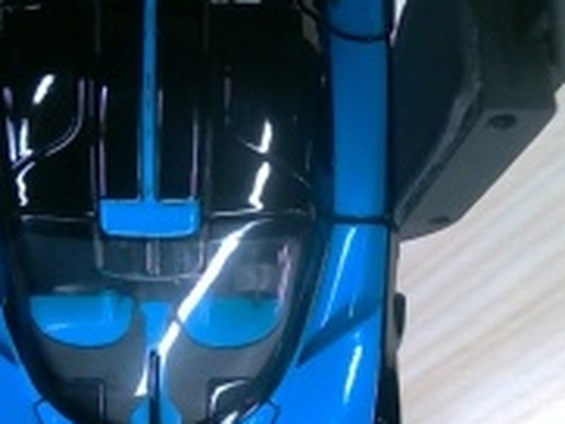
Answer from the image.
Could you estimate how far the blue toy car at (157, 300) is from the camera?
0.076m

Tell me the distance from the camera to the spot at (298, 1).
0.073m

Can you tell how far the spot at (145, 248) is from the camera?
0.073m

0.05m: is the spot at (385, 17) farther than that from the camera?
Yes

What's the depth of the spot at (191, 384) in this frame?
0.078m

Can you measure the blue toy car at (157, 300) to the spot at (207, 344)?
0.008m

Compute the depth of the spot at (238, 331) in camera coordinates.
0.078m

